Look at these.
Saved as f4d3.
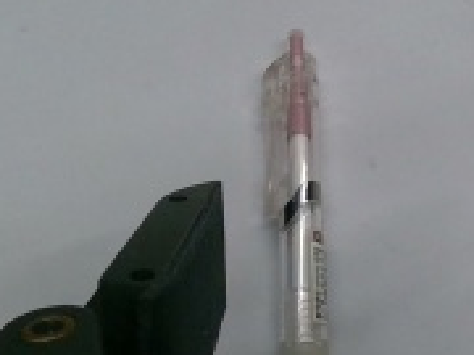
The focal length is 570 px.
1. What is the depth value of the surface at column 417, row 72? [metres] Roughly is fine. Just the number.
0.18
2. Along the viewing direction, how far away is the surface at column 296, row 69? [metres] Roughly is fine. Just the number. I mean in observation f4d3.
0.17
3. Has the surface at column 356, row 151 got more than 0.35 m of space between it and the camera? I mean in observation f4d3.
No
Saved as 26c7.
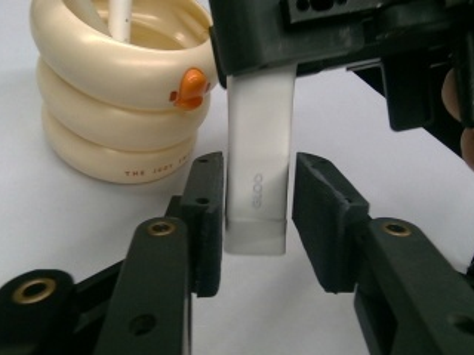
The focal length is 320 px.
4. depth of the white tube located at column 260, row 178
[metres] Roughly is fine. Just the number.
0.09
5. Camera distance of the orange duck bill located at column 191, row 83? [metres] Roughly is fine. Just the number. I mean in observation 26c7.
0.16
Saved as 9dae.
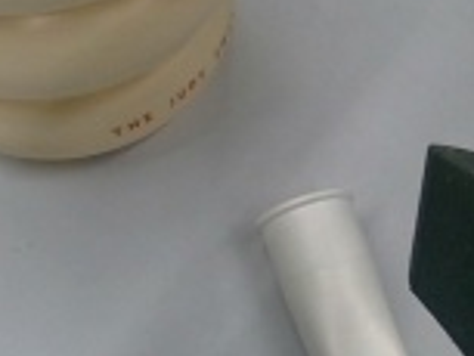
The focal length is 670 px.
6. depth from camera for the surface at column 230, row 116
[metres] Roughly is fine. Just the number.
0.21
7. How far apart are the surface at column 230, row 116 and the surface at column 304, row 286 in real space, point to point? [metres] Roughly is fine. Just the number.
0.06
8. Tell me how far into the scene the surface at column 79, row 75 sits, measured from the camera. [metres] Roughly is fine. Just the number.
0.15
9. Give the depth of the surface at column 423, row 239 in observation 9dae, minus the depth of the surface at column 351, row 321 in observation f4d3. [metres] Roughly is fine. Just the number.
-0.03
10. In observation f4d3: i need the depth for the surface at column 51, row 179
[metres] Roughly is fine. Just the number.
0.16
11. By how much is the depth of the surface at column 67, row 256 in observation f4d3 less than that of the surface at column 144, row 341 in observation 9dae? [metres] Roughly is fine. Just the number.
0.02
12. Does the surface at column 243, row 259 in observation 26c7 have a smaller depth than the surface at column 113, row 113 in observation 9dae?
No
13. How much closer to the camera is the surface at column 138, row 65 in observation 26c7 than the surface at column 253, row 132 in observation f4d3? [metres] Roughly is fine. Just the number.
0.02
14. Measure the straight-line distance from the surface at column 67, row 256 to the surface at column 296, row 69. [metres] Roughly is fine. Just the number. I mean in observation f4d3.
0.08
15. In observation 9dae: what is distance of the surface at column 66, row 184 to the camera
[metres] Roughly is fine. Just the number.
0.19
